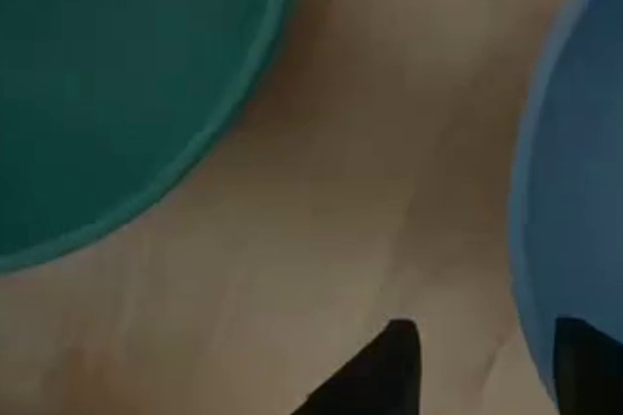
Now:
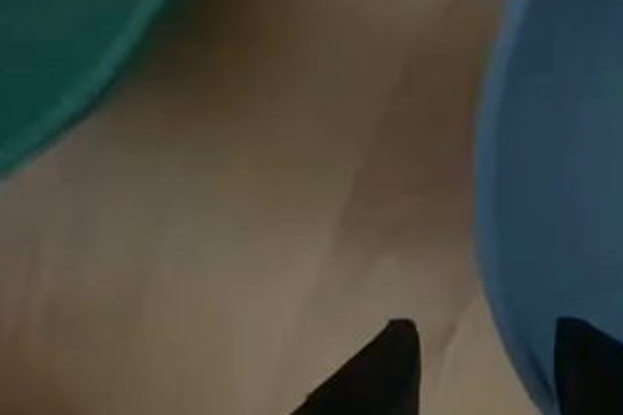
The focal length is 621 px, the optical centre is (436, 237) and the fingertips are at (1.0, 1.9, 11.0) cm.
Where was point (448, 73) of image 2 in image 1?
[485, 125]
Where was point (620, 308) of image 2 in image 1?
out of view
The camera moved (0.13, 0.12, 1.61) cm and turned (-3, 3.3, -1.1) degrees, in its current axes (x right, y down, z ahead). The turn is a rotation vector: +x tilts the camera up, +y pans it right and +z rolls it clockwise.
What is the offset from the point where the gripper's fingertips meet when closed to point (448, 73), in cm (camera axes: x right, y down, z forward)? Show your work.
Same point in image 1: (485, 125)
Lens distortion: small
Without the rotation = (485, 125) rotated by (3, -3.3, 1.1) degrees = (452, 92)
Shift in y = 92 - 73 = 19 px
Pixels from centre = 92 - 237 = -145 px
Depth = (focal length × move down - pixels from centre × move ahead) / shift = (621 × 0.12 - (-145) × 1.61) / 19 = (74.52 - (-233.45)) / 19 = 307.97 / 19 = 16.2 cm
Right of the camera = (x - centre x) × depth / focal length = (448 - 436) × 16.2 / 621 = 0.3 cm
Down from the camera = (y - centre y) × depth / focal length = (73 - 237) × 16.2 / 621 = -4.3 cm
From the fingertips = (right, down, depth) - fingertips = (0.3, -4.3, 16.2) - (1.0, 1.9, 11.0) = (-0.7, -6.2, 5.2) cm
If I closed now, would that point be between the fingertips? no
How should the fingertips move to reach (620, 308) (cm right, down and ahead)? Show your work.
Same point in image 1: out of view, so can't triangulate
Estimated depth ≈ 15.3 cm
Right of the camera = (x - centre x) × depth / focal length = (620 - 436) × 15.3 / 621 = 4.5 cm
Down from the camera = (y - centre y) × depth / focal length = (308 - 237) × 15.3 / 621 = 1.7 cm
From the fingertips = (right, down, depth) - fingertips = (4.5, 1.7, 15.3) - (1.0, 1.9, 11.0) = (3.5, -0.2, 4.3) cm
If I closed now, would that point be between the fingertips? no
